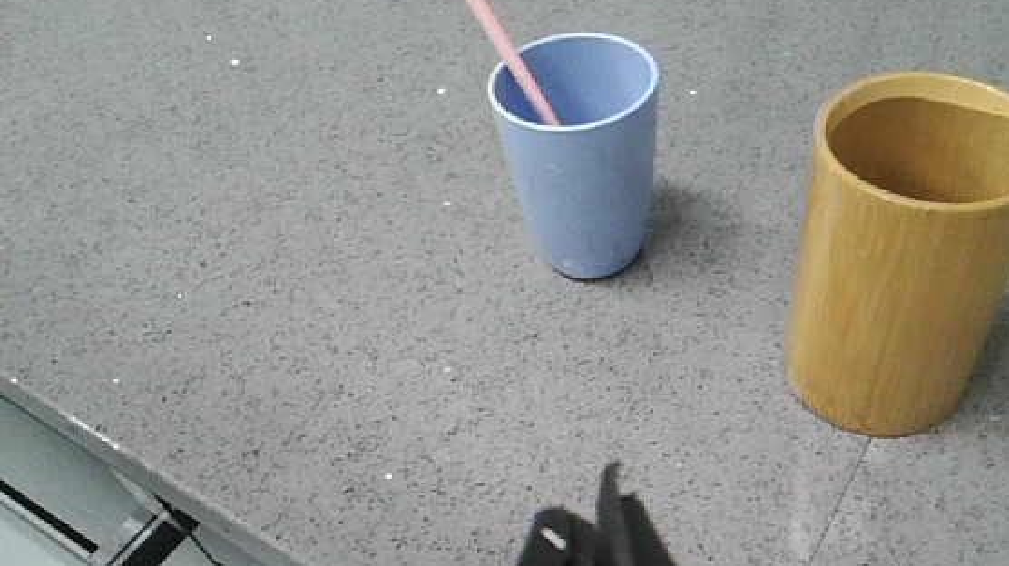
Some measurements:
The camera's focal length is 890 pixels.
If a cloth were dragged sideways across the view toward the left, which would be the final one it met, the yellow-brown bamboo cylinder at [933, 164] or the blue cup at [583, 173]?
A. the blue cup
B. the yellow-brown bamboo cylinder
A
If the camera image is displayed rotated a half-turn, which side, left or right, would the yellow-brown bamboo cylinder at [933, 164] be on relative to the blue cup at [583, 173]?
A. left
B. right
A
